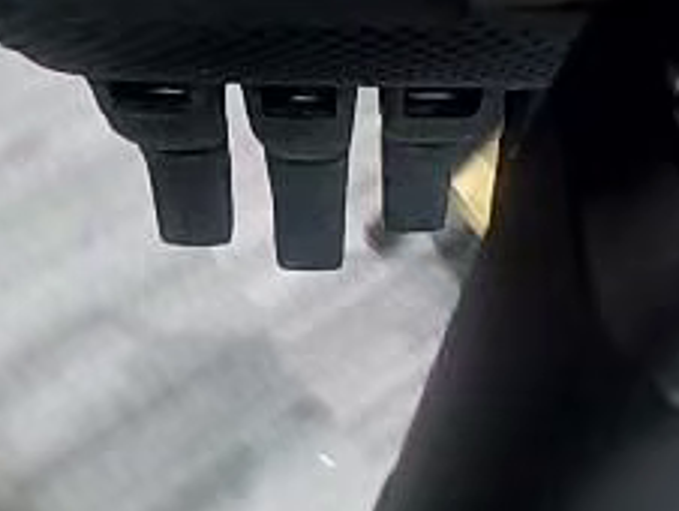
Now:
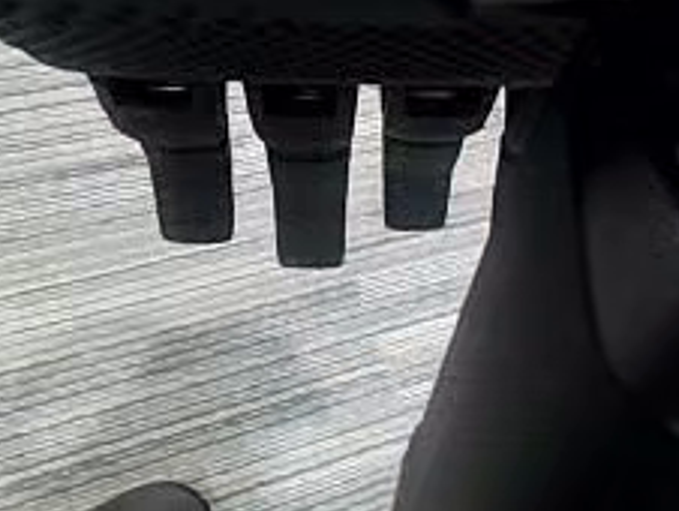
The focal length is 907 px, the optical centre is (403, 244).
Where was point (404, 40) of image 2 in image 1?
on the gripper
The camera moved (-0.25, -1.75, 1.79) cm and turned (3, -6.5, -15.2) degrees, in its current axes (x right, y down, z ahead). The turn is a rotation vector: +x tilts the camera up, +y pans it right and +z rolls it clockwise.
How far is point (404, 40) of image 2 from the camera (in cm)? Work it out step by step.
Same point in image 1: it moves with the camera, so can't triangulate
Depth: about 7.2 cm
